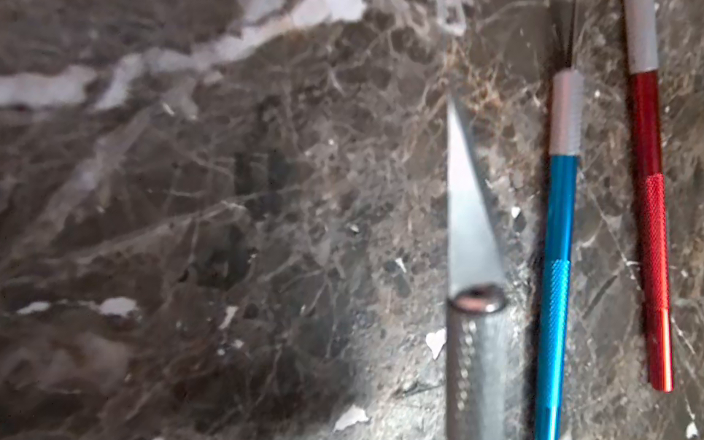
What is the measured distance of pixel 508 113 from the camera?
0.13m

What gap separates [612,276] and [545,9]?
0.07 meters

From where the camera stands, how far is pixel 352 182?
119 mm

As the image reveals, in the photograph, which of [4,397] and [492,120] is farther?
[492,120]

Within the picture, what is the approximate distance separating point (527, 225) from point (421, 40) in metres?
0.05

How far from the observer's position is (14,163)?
0.10m

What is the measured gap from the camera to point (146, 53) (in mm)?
109

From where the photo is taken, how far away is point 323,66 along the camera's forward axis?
11.7 cm

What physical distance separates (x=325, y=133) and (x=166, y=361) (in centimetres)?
5.6

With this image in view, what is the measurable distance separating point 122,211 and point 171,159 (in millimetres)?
13

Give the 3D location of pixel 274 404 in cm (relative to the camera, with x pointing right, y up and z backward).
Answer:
(-1.7, -4.0, -11.7)

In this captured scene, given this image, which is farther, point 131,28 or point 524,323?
point 524,323

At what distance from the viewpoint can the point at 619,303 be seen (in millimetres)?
139

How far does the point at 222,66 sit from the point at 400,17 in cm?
4.1

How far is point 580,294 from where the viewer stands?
0.14m

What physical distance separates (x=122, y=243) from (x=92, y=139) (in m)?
0.02

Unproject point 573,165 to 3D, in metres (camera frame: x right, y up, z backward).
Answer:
(0.060, 0.014, -0.125)

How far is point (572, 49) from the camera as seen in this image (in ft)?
0.43

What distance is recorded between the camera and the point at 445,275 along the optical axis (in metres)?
0.12

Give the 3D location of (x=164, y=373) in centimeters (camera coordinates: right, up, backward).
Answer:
(-3.7, -3.1, -11.2)
